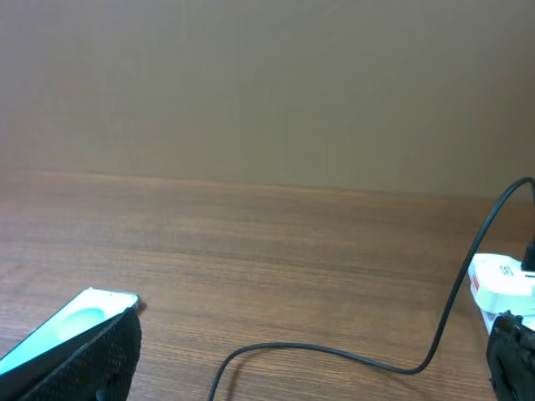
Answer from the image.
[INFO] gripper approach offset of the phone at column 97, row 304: 0.210 metres
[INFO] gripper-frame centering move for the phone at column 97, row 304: 0.220 metres to the left; 0.175 metres down
